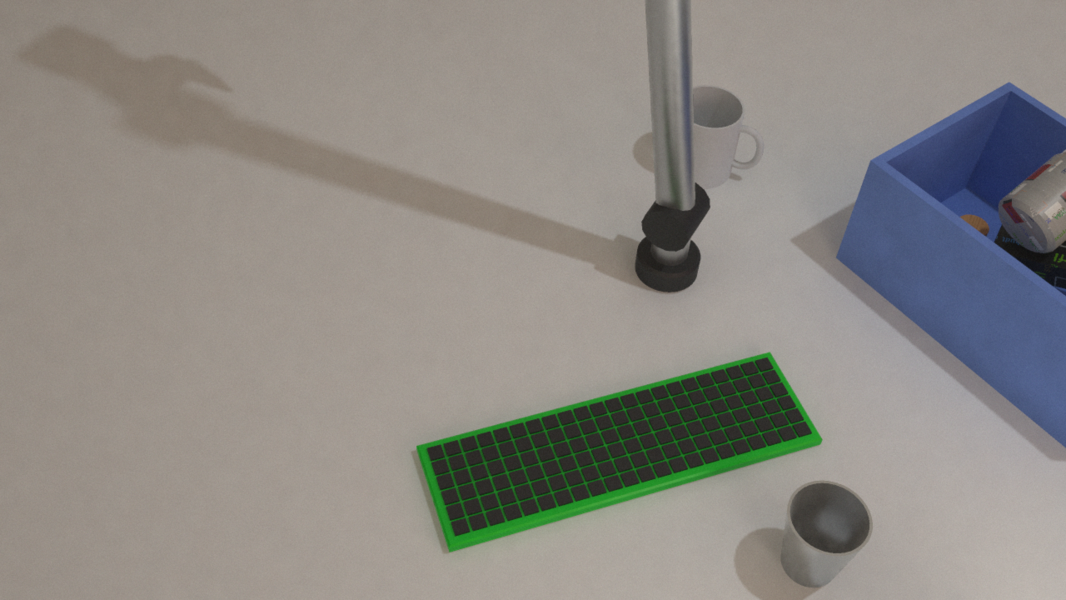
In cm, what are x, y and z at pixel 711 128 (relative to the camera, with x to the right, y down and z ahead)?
(23.1, -22.1, 142.8)

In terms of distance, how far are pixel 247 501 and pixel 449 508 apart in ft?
0.711

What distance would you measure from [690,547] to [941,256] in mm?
454

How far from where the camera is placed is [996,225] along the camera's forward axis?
1477mm

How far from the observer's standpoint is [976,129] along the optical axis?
1.410 metres

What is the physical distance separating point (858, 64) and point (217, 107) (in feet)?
3.162

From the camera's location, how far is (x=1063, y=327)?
46.43 inches

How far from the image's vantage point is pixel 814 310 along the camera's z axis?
137.4cm

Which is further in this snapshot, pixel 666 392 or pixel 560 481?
pixel 666 392

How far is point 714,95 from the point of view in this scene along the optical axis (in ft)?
4.896

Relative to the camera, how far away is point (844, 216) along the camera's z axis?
58.39 inches

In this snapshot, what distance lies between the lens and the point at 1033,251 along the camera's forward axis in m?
1.279

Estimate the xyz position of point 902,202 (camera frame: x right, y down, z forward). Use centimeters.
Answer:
(43.2, -11.4, 129.1)

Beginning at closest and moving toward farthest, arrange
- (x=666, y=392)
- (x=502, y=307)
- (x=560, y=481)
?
(x=560, y=481) < (x=666, y=392) < (x=502, y=307)

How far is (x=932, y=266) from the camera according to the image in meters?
1.298

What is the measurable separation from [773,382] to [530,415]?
285 millimetres

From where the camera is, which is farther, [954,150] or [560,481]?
[954,150]
